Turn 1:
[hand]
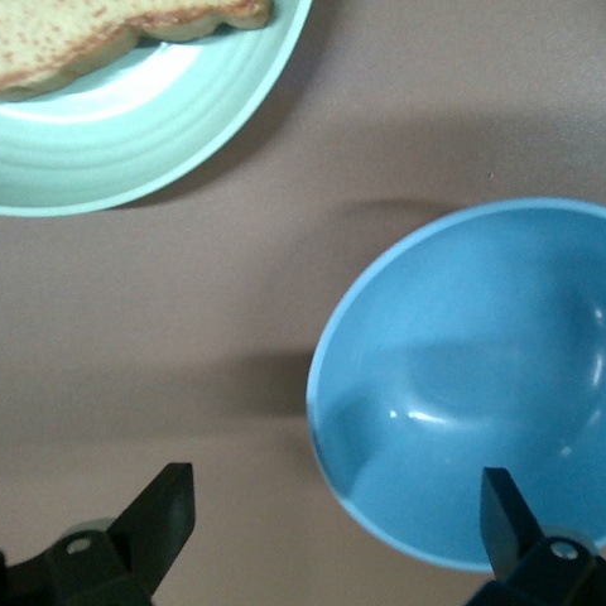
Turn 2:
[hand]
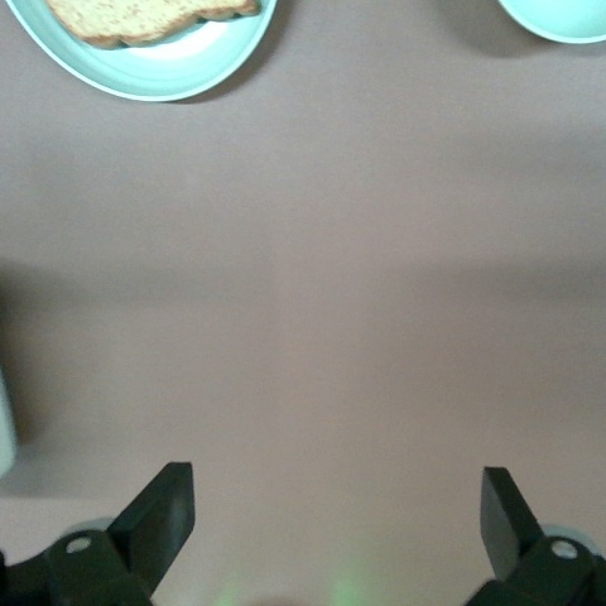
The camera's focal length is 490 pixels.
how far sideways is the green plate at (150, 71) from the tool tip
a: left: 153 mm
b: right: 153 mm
a: left: 153 mm
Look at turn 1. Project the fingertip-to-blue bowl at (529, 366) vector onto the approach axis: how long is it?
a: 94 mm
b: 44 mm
b: 44 mm
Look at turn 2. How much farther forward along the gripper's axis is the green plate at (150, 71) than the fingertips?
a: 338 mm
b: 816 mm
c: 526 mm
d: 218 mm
d: 218 mm
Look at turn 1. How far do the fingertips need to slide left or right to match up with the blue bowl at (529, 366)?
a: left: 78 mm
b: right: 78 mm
b: right: 78 mm
